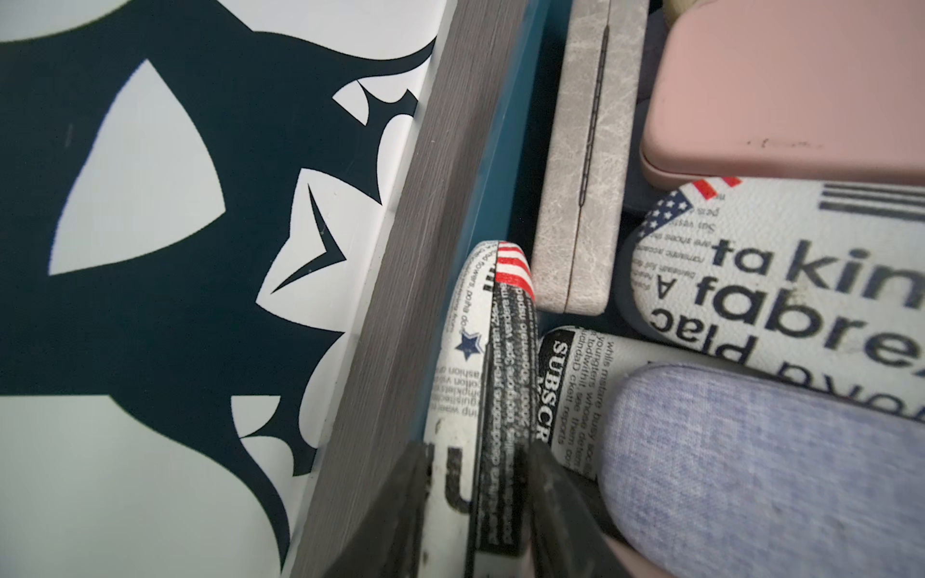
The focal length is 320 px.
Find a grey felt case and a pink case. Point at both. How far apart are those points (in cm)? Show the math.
Grey felt case: at (592, 125), depth: about 13.6 cm
Pink case: at (788, 91), depth: about 10.8 cm
Difference in the image plane: about 5.6 cm
Depth difference = 13.6 - 10.8 = 2.8 cm
Straight-line distance = sqrt(difference in the image plane^2 + depth difference^2) = sqrt(5.6^2 + 2.8^2) = 6.3 cm
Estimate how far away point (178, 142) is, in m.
0.193
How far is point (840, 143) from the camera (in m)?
0.100
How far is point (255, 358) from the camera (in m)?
0.240
